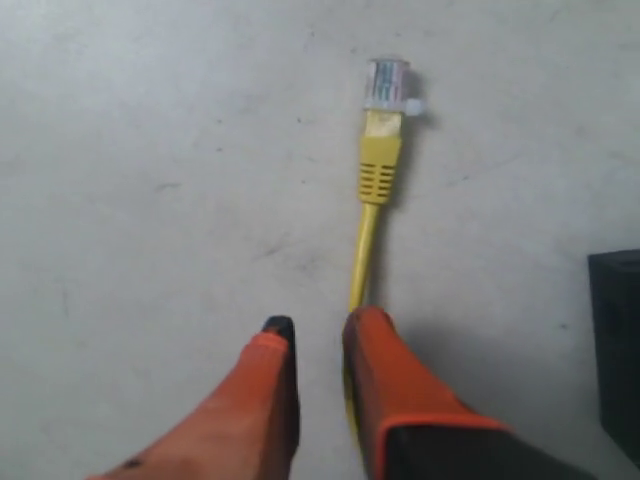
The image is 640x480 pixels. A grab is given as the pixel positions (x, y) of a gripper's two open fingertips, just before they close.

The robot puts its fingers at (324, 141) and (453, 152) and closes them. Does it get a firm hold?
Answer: Yes

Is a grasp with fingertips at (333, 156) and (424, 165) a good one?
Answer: Yes

